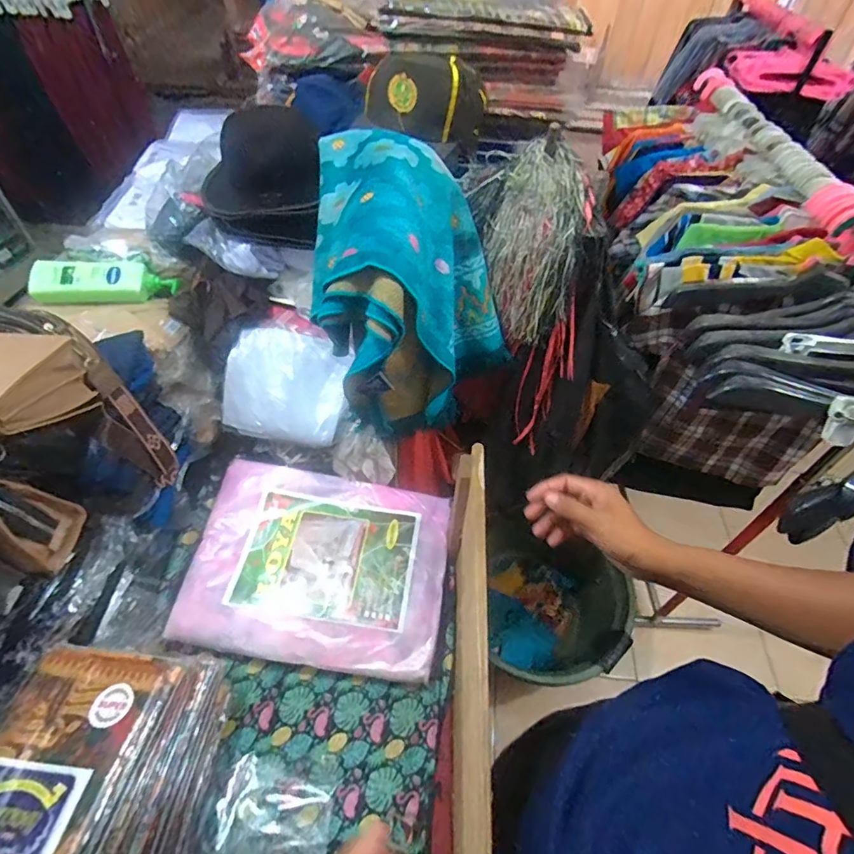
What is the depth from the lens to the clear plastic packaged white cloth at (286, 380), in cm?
86.3
